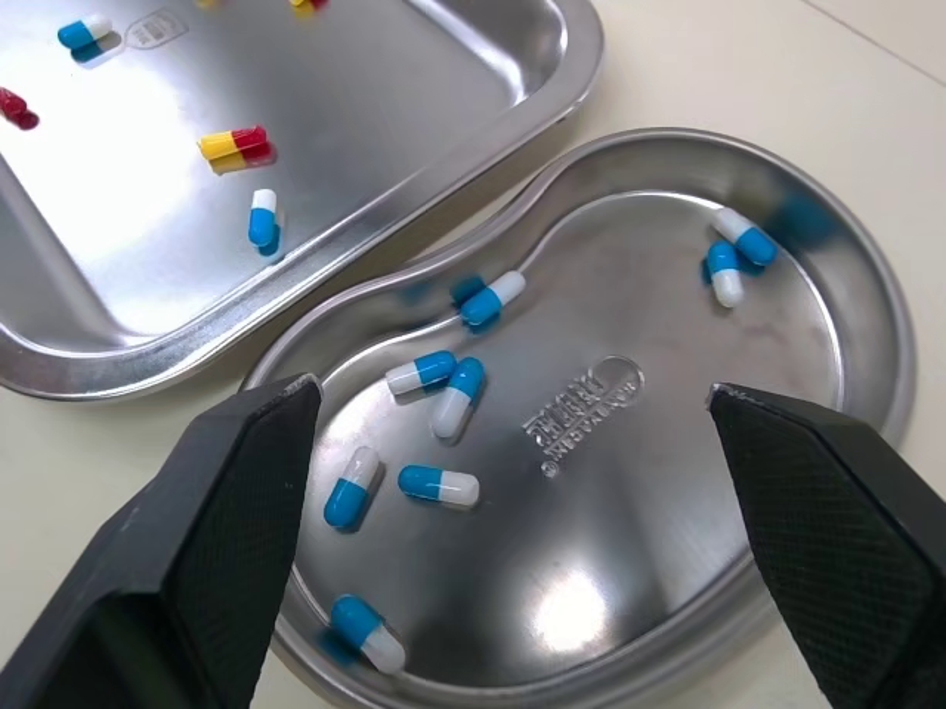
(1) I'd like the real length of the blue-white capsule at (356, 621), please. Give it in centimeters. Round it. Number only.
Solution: 2
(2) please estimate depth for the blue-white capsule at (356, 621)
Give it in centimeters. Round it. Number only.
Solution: 13
